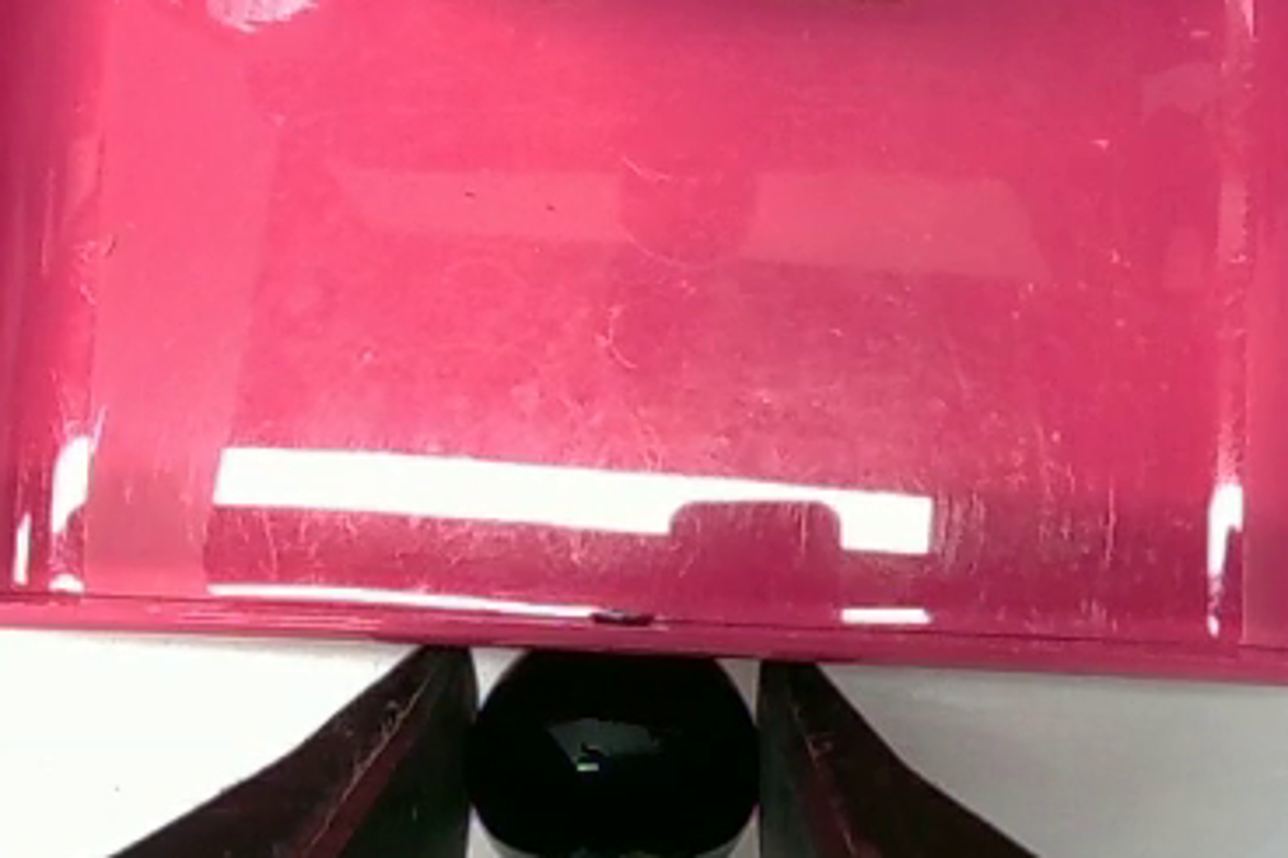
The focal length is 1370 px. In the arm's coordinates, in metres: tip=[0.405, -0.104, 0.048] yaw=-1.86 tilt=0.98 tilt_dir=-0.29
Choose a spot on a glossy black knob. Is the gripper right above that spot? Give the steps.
Glossy black knob: at (607, 765)
Where the gripper would land: (619, 681)
Offset right in the image: about -0.001 m
Offset up in the image: about -0.008 m
Image right, in the arm's axes = (cos(yaw), sin(yaw)) = (cos(-1.86), sin(-1.86)) = (-0.285, -0.958)
Image up, in the arm's axes = (-sin(yaw), cos(yaw)) = (0.958, -0.285)
Move = offset right * image right + offset up * image up = -0.001 * (-0.285, -0.958) + (-0.008) * (0.958, -0.285) = (-0.007, 0.003) m
Target = tip + move = (0.405, -0.104) + (-0.007, 0.003) = (0.398, -0.101) m
Length of the move = sqrt((-0.007)^2 + 0.003^2) = 0.008 m
Lined up (within 0.02 m)? 0.008 < 0.02, so yes
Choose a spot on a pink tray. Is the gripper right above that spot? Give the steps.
Pink tray: at (834, 162)
Where the gripper would land: (619, 681)
Offset right in the image: about 0.026 m
Offset up in the image: about 0.066 m
Image right, in the arm's axes = (cos(yaw), sin(yaw)) = (cos(-1.86), sin(-1.86)) = (-0.285, -0.958)
Image up, in the arm's axes = (-sin(yaw), cos(yaw)) = (0.958, -0.285)
Move = offset right * image right + offset up * image up = 0.026 * (-0.285, -0.958) + 0.066 * (0.958, -0.285) = (0.056, -0.044) m
Target = tip + move = (0.405, -0.104) + (0.056, -0.044) = (0.461, -0.148) m
Length of the move = sqrt(0.056^2 + (-0.044)^2) = 0.071 m
Lined up (within 0.02 m)? 0.071 >= 0.02, so no
